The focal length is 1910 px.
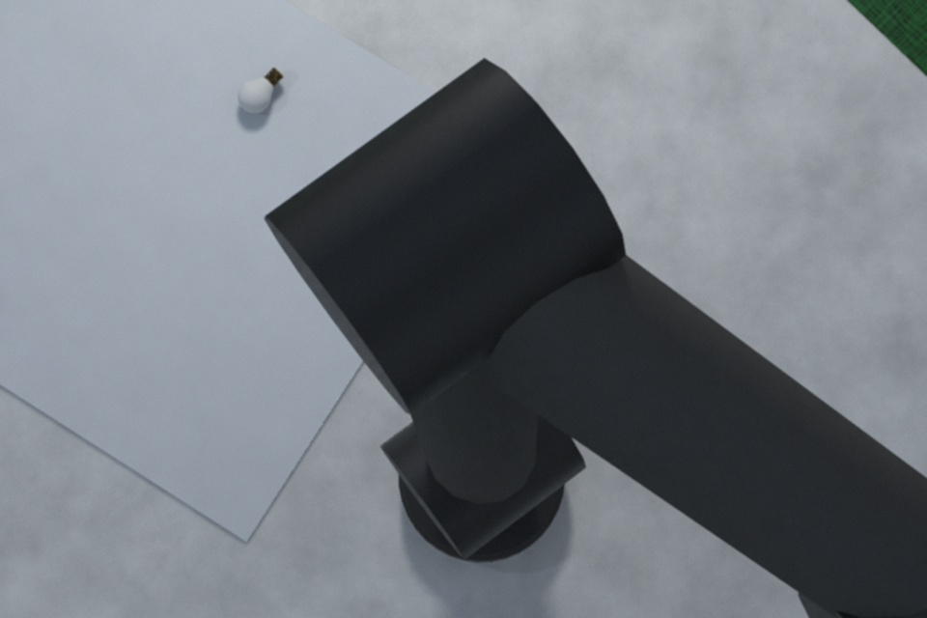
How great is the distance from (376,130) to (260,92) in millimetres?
93

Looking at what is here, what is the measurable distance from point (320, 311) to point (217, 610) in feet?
0.770

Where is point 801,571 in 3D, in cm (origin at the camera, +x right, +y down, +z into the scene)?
(13.7, 10.6, 77.0)

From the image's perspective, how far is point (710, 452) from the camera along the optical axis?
2.404ft

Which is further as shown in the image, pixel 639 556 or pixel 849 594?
pixel 639 556

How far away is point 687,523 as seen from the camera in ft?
4.634

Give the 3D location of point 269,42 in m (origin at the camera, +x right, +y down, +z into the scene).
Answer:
(-0.150, -0.207, 1.478)

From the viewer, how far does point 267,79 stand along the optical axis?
4.777 feet

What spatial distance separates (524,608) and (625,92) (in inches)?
15.83

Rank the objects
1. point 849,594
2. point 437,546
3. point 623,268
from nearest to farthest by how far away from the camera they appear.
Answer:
point 623,268 → point 849,594 → point 437,546

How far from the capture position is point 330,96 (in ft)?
4.824

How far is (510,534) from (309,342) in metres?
0.212

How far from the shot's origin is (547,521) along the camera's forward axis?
1379 millimetres

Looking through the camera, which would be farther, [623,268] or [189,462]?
[189,462]

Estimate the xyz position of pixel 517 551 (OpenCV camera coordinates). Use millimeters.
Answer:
(39, 175, 1378)

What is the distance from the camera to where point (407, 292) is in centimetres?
66.8

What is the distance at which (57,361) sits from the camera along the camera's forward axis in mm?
1433

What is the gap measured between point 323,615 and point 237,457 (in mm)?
133

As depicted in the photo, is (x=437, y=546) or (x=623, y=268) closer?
(x=623, y=268)

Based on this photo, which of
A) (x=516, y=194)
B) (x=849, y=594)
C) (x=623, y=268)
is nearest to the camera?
(x=516, y=194)

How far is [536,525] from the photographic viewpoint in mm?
1378

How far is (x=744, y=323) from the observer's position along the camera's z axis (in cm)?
144.0

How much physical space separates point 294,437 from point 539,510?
0.193m
